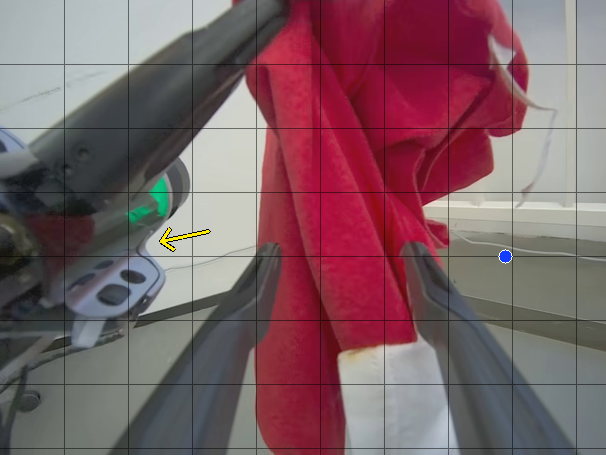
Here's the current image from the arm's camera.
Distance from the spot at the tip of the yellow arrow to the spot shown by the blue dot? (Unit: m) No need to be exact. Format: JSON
{"value_m": 1.03}
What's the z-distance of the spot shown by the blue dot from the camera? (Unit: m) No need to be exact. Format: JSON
{"value_m": 0.82}
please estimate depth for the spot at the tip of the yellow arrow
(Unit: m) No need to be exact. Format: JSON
{"value_m": 1.02}
